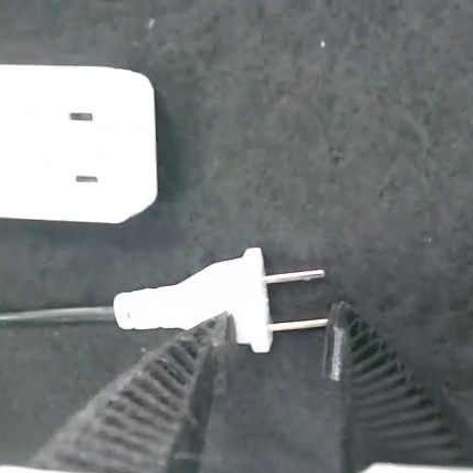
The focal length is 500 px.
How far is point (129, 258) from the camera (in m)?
0.119
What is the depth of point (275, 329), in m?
0.122
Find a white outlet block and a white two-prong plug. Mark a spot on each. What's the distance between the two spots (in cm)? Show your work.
White outlet block: pixel (23, 143), depth: about 9.9 cm
White two-prong plug: pixel (232, 286), depth: about 11.6 cm
Difference across the image: about 5.0 cm
Depth difference = 11.6 - 9.9 = 1.7 cm
Distance = sqrt(difference across the image^2 + depth difference^2) = sqrt(5.0^2 + 1.7^2) = 5.3 cm
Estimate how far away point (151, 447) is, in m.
0.085
